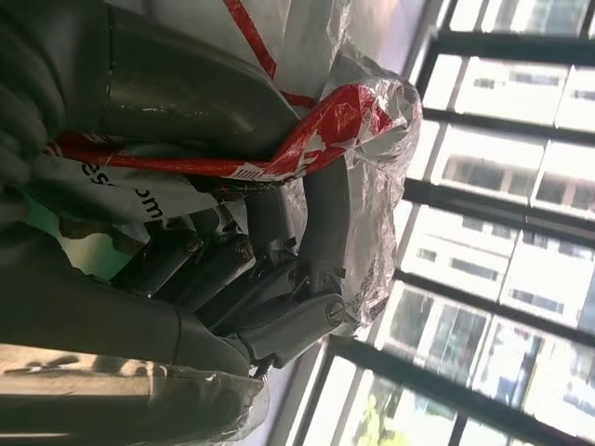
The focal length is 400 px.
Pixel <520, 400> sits 7.6 feet from the camera.
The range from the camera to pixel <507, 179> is 8.9 feet.
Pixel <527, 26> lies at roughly 9.3 feet from the camera.
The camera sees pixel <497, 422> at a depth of 7.6 feet.
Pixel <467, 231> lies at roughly 8.9 feet from the camera.
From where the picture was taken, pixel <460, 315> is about 8.5 feet away.
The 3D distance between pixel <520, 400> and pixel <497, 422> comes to 0.6 feet.
